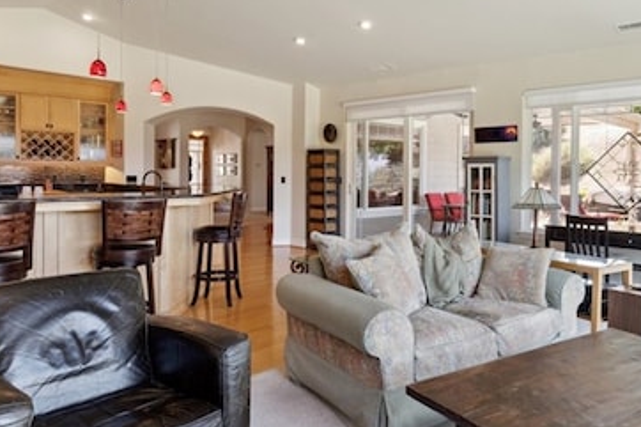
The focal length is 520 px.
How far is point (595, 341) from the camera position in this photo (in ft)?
8.11

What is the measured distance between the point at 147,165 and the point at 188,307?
3.68m

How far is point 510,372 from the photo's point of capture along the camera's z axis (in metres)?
2.12

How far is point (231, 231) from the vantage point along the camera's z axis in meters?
4.99

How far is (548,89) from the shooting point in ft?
18.7

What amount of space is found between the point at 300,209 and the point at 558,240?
4.42m

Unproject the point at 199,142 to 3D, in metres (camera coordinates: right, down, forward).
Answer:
(-3.13, -1.91, 14.14)

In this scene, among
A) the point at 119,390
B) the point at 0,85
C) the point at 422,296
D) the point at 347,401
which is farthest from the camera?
the point at 0,85

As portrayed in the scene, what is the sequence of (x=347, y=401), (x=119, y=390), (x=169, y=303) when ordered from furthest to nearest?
(x=169, y=303) → (x=347, y=401) → (x=119, y=390)

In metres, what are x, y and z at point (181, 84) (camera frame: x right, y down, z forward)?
(-2.02, -1.93, 7.89)

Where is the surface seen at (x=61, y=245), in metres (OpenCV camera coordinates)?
(-1.87, 0.21, 4.10)

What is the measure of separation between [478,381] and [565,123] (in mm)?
4657

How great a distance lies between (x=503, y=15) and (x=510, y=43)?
75 centimetres

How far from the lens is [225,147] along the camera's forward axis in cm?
1380

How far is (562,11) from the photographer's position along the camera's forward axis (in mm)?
4537

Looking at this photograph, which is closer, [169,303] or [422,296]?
[422,296]

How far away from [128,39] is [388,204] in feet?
14.7

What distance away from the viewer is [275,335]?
4194 millimetres

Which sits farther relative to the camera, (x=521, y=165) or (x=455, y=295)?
(x=521, y=165)

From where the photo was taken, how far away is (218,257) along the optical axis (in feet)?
23.5

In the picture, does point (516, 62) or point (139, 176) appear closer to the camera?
point (516, 62)

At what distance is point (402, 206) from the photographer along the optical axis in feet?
27.0

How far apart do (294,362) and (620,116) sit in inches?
176
